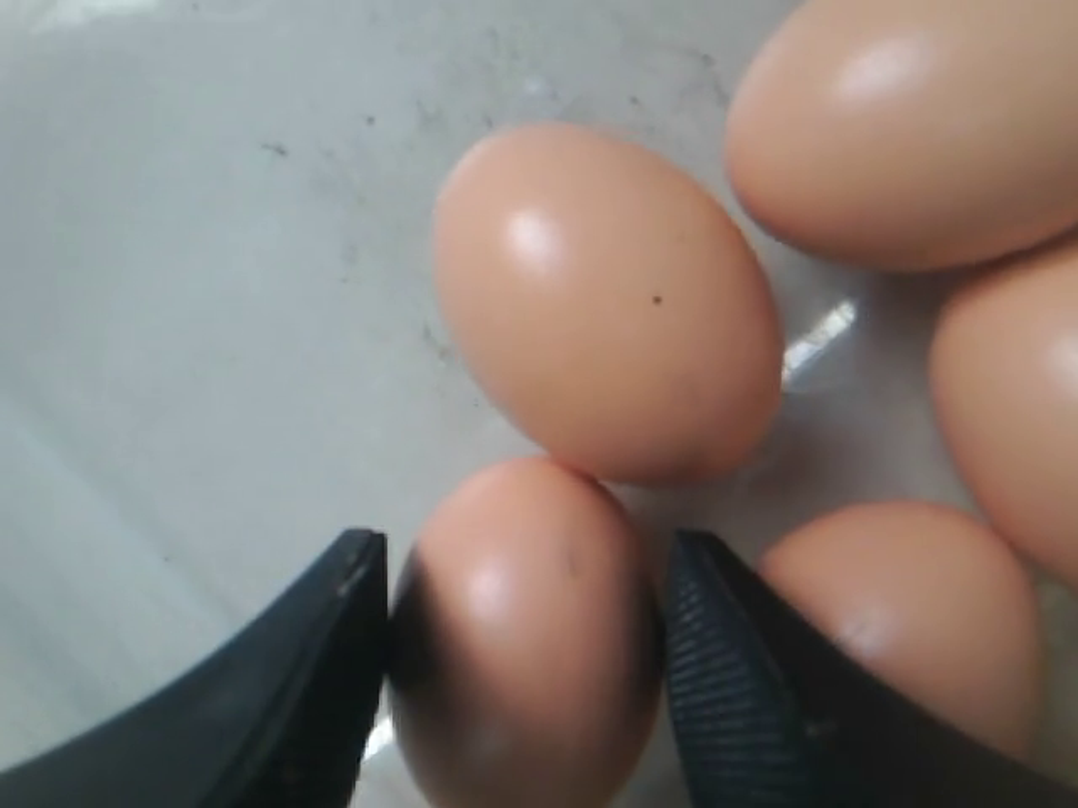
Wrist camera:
Q1. Find the true width of the brown egg near <608, 303>. Answer in cm. Roughly is fine. Spell it out.
A1. four centimetres

Q2. How much length does the brown egg near <608, 303> have? Answer in cm. Roughly is fine. Spell it out.
A2. five centimetres

